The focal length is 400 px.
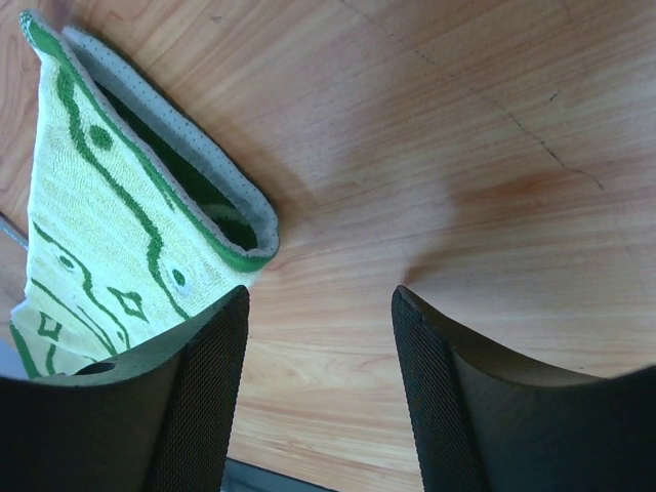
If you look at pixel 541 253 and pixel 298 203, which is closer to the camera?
pixel 541 253

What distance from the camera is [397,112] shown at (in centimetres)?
10.8

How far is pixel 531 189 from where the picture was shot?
0.105 meters

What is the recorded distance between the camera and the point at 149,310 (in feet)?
0.813

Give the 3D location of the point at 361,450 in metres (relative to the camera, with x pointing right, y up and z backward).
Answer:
(0.026, -0.141, -0.270)

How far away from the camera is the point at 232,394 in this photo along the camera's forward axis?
0.399 ft

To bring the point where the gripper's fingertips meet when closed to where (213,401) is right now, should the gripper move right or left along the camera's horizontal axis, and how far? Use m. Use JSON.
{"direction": "left", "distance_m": 0.028}

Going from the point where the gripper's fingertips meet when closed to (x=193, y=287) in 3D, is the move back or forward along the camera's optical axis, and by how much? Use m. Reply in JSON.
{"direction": "forward", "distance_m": 0.050}

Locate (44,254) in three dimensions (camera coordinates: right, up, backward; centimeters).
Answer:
(-19.1, -0.7, -26.8)

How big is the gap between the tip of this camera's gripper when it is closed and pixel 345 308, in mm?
29

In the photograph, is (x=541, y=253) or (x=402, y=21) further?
(x=541, y=253)

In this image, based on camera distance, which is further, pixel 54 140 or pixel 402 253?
pixel 54 140

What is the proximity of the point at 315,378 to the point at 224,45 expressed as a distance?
18.1cm

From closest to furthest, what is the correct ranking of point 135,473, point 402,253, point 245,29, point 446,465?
point 135,473 < point 446,465 < point 245,29 < point 402,253

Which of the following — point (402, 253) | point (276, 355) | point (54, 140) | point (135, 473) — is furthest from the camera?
point (276, 355)

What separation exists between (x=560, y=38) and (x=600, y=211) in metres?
0.045

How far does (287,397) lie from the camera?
0.881ft

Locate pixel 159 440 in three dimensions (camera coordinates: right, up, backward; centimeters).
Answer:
(-2.9, -3.5, -6.9)

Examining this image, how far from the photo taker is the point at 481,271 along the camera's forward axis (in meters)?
0.130

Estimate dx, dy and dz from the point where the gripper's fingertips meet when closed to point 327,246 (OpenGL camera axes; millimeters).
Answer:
(3, 19, -6)

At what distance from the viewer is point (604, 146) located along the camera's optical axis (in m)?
0.091

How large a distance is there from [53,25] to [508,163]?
0.167 meters

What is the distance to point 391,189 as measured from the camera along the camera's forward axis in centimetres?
12.5

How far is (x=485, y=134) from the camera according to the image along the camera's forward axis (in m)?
0.102

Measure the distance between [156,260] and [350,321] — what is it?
10.4 centimetres

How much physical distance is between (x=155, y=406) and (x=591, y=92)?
0.108 m

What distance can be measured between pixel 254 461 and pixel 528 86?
44.1cm
